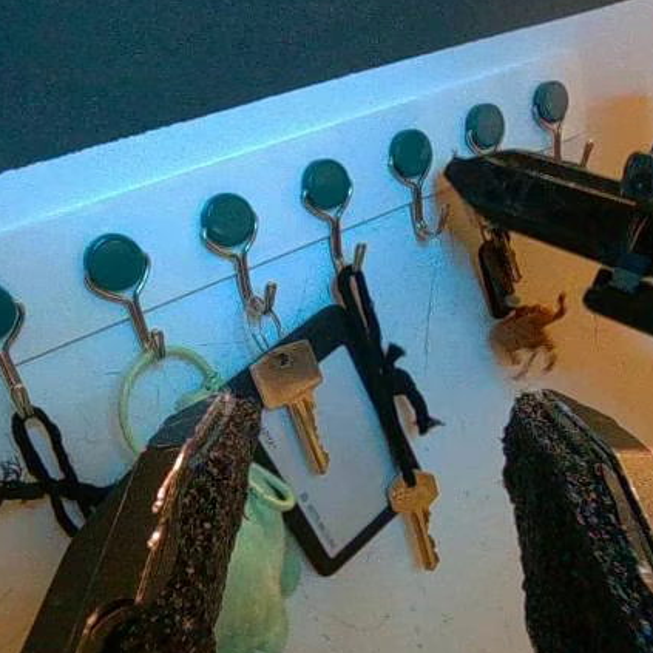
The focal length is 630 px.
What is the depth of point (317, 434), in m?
0.25
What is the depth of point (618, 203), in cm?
20.7
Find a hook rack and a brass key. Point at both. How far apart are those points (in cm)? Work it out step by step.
Hook rack: pixel (409, 150), depth ≈ 26.0 cm
Brass key: pixel (286, 377), depth ≈ 23.8 cm
Gap in the image plane ≈ 10.6 cm
Depth gap = 26.0 - 23.8 = 2.2 cm
Distance = √(gap in the image plane² + depth gap²) = √(10.6² + 2.2²) = 10.8 cm
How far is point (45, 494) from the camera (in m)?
0.21
